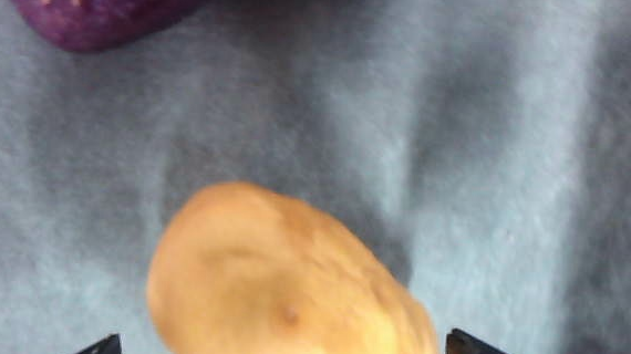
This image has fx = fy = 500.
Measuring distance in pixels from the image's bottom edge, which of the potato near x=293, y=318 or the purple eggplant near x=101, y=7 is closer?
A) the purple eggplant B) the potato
B
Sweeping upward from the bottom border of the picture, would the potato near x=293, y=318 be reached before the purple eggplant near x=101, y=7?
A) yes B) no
A
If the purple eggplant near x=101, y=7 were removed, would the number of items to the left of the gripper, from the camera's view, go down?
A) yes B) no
A
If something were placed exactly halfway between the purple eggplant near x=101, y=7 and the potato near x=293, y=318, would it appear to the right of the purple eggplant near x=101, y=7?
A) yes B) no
A
